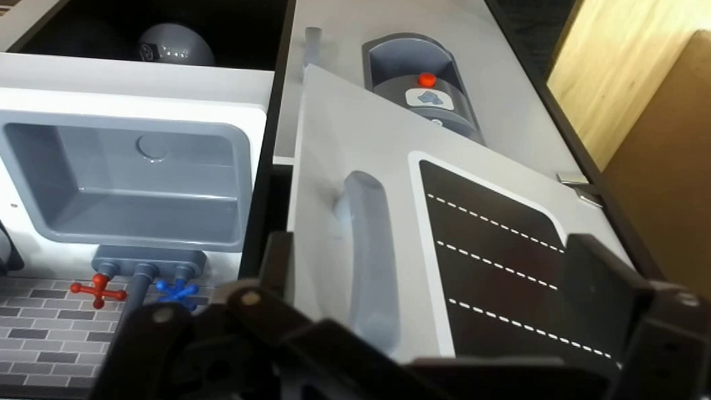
**Calculate the distance from the sink at (131,182) to the handle at (372,263).
A: 50.6 centimetres B: 71.6 centimetres C: 101.4 centimetres**
A

**How far is the spot at (710,104) away from the spot at (229,249)?
A: 38.8 centimetres B: 57.3 centimetres C: 84.7 centimetres D: 26.2 centimetres**
B

**Roughly how much farther back than the handle at (372,263) is the spot at (229,249)?
A: 38.6 centimetres B: 75.6 centimetres**
A

**Less than 20 centimetres from the camera: is that where the sink at (131,182) is?
A: Yes B: No**
B

**distance from camera to the spot at (180,239)?
A: 265.5 centimetres B: 570.8 centimetres C: 57.4 centimetres D: 123.5 centimetres**
C

**From this vantage point, how far off is the spot at (602,298)?
A: 25.3 centimetres B: 14.1 centimetres**
B

**How much distance lies between the spot at (176,313) and the spot at (705,264), point to point?
A: 61.7 centimetres B: 110.0 centimetres**
A

